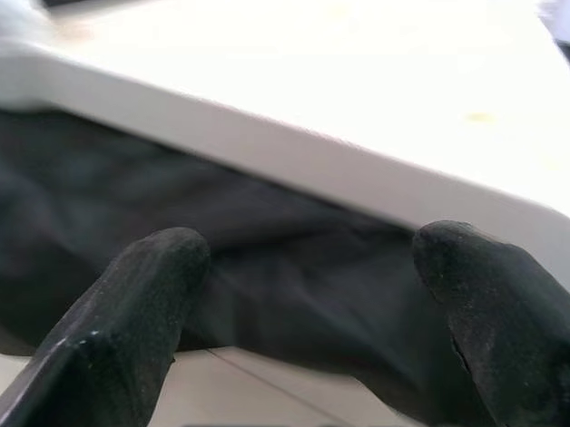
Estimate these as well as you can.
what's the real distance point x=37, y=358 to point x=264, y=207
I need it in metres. Around 0.127 metres.
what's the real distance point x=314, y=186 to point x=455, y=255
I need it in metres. Around 0.096 metres.
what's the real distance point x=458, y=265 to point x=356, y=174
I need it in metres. Around 0.084 metres.
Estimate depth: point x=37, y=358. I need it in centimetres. Point x=37, y=358 sits about 5.6 centimetres away.
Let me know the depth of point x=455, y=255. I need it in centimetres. About 8.5 centimetres from the camera.
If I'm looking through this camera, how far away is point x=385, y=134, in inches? The camera is 7.1 inches from point x=385, y=134.
